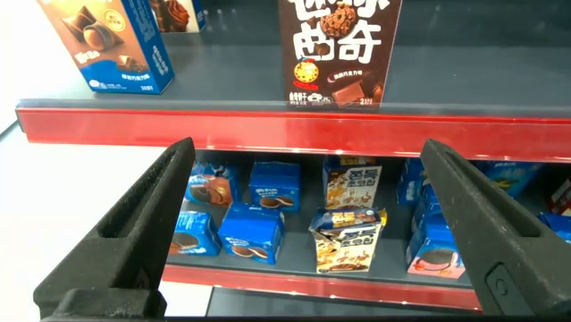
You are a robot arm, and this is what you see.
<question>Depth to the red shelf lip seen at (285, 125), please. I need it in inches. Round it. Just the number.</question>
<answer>11</answer>
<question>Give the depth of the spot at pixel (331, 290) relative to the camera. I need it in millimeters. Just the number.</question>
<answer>560</answer>
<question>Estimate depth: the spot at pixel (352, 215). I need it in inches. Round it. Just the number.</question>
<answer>19</answer>
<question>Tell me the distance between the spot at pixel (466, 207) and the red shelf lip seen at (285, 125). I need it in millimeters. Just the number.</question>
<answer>205</answer>
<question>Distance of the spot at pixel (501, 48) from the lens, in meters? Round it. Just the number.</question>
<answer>0.34</answer>
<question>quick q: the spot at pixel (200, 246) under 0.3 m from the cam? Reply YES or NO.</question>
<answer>NO</answer>
